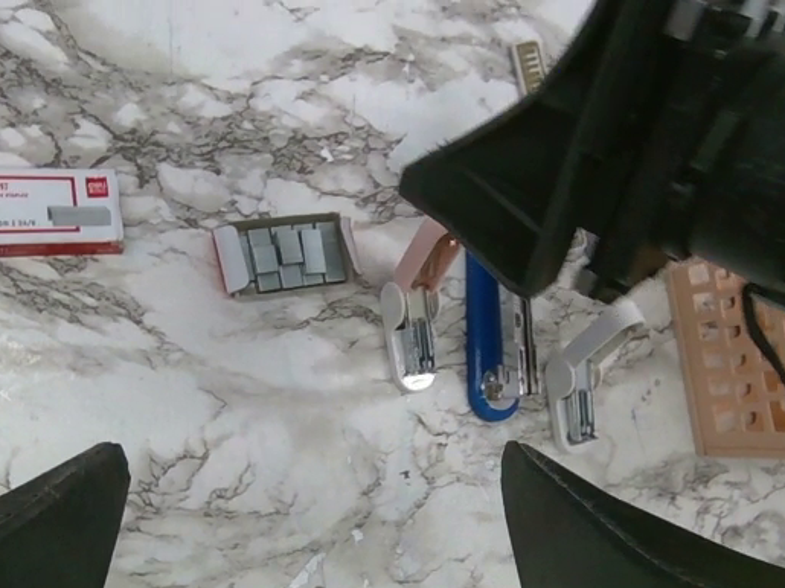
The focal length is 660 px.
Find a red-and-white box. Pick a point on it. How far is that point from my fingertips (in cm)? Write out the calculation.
Where the fingertips would meet: pixel (312, 457), depth ≈ 14.9 cm
Red-and-white box: pixel (44, 212), depth ≈ 30.7 cm
Ahead = object depth - fingertip depth = 30.7 - 14.9 = 15.8 cm
Right of the fingertips ≈ -13.3 cm
Down from the fingertips ≈ -9.4 cm
Total distance = sqrt(ahead^2 + right^2 + down^2) = sqrt(15.8^2 + (-13.3)^2 + (-9.4)^2) = 22.7 cm
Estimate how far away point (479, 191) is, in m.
0.24
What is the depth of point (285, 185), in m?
0.38
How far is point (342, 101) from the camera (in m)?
0.40
